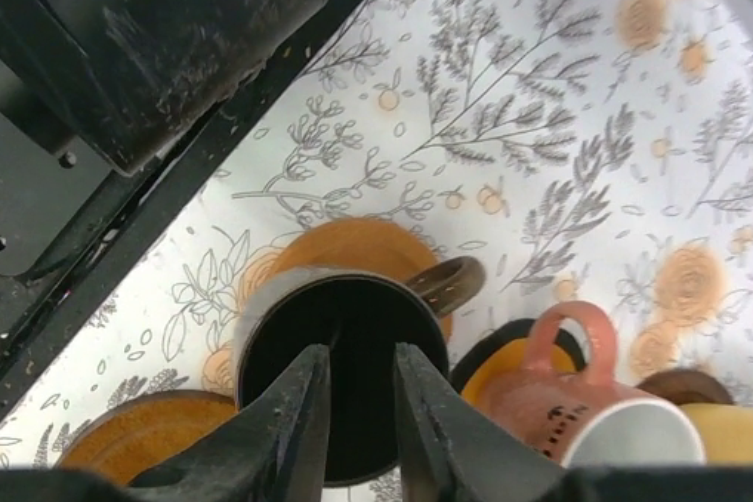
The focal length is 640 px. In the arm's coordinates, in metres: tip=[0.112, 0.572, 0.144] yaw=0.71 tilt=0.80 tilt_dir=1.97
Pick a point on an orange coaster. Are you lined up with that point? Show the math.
Orange coaster: at (369, 245)
Going straight down, the gripper lands at: (275, 287)
Offset right in the image: about 0.044 m
Offset up in the image: about 0.015 m
Image right, in the arm's axes = (cos(yaw), sin(yaw)) = (cos(0.71), sin(0.71)) = (0.758, 0.652)
Image up, in the arm's axes = (-sin(yaw), cos(yaw)) = (-0.652, 0.758)
Move = offset right * image right + offset up * image up = 0.044 * (0.758, 0.652) + 0.015 * (-0.652, 0.758) = (0.024, 0.040) m
Goal = tip + move = (0.112, 0.572) + (0.024, 0.040) = (0.136, 0.612) m
Length of the move = sqrt(0.024^2 + 0.040^2) = 0.047 m
Lined up (within 0.02 m)? 0.047 >= 0.02, so no
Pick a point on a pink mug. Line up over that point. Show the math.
Pink mug: at (595, 422)
Going straight down, the gripper lands at: (275, 287)
Offset right in the image: about 0.100 m
Offset up in the image: about -0.043 m
Image right, in the arm's axes = (cos(yaw), sin(yaw)) = (cos(0.71), sin(0.71)) = (0.758, 0.652)
Image up, in the arm's axes = (-sin(yaw), cos(yaw)) = (-0.652, 0.758)
Move = offset right * image right + offset up * image up = 0.100 * (0.758, 0.652) + (-0.043) * (-0.652, 0.758) = (0.104, 0.033) m
Goal = tip + move = (0.112, 0.572) + (0.104, 0.033) = (0.216, 0.605) m
Length of the move = sqrt(0.104^2 + 0.033^2) = 0.109 m
Lined up before the move (within 0.02 m)? 0.109 >= 0.02, so no
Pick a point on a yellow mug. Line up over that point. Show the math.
Yellow mug: at (747, 434)
Going straight down, the gripper lands at: (275, 287)
Offset right in the image: about 0.205 m
Offset up in the image: about -0.070 m
Image right, in the arm's axes = (cos(yaw), sin(yaw)) = (cos(0.71), sin(0.71)) = (0.758, 0.652)
Image up, in the arm's axes = (-sin(yaw), cos(yaw)) = (-0.652, 0.758)
Move = offset right * image right + offset up * image up = 0.205 * (0.758, 0.652) + (-0.070) * (-0.652, 0.758) = (0.201, 0.081) m
Goal = tip + move = (0.112, 0.572) + (0.201, 0.081) = (0.313, 0.653) m
Length of the move = sqrt(0.201^2 + 0.081^2) = 0.217 m
Lined up before the move (within 0.02 m)? 0.217 >= 0.02, so no
